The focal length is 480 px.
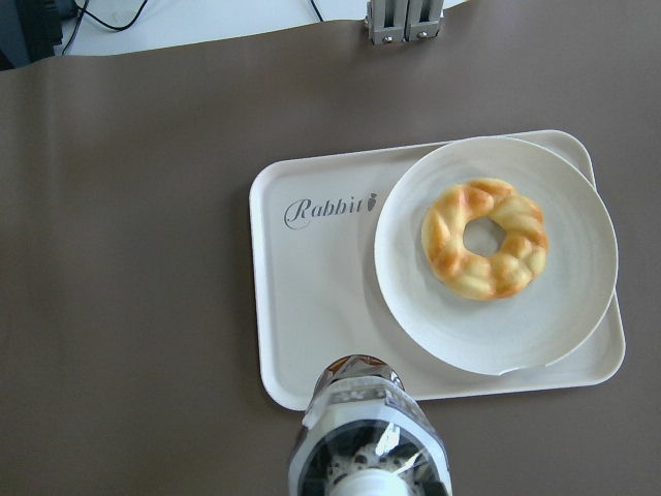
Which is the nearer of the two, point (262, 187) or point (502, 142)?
point (502, 142)

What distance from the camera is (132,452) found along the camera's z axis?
42.5 cm

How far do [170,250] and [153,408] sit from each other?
14.4 centimetres

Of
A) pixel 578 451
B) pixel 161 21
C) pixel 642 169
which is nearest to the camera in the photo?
pixel 578 451

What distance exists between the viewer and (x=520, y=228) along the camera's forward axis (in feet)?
1.319

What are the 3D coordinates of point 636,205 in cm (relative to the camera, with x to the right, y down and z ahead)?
(27.2, -3.7, 42.5)

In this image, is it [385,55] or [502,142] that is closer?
[502,142]

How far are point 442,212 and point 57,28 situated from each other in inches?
20.88

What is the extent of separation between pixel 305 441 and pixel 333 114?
1.106 ft

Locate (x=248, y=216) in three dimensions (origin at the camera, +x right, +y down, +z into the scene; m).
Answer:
(-0.079, -0.028, 0.452)

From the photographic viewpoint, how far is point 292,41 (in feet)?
1.561

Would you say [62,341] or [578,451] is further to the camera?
[62,341]

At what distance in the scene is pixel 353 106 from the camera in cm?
46.0

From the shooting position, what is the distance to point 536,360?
0.394 metres

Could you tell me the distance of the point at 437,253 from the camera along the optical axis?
0.406m

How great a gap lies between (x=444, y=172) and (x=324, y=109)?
13.2 cm

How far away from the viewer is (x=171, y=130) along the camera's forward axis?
1.548ft

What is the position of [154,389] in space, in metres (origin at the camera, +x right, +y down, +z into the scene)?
(-0.161, 0.129, 0.433)

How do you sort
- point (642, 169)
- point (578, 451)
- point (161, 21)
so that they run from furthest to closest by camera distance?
point (161, 21)
point (642, 169)
point (578, 451)

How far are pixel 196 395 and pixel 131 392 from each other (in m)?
0.061

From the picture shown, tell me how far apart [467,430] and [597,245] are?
0.192 m

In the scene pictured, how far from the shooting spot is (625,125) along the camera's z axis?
0.437 metres

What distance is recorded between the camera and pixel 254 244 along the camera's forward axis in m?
0.441
